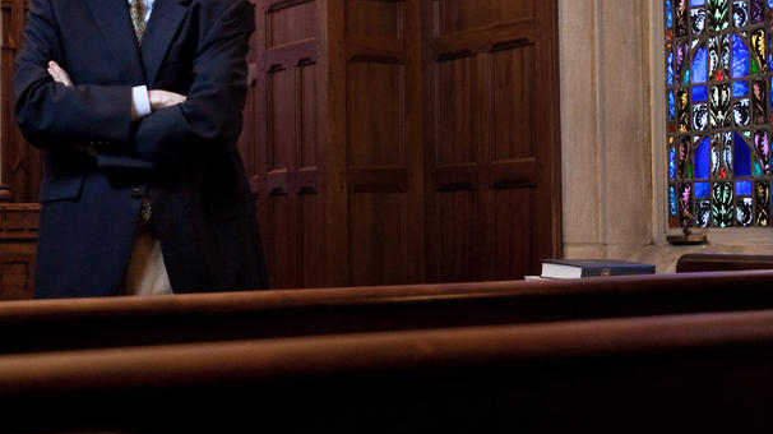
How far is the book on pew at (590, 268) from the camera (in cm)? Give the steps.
Endpoints: (541, 269), (656, 269)
Real size ≈ 29.3 cm
Size in the image = 656 - 541 = 115 px
Focal length ≈ 1290 px
Distance = focal length · real size / size in the image = 1290 · 29.3 / 115 = 328.7 cm
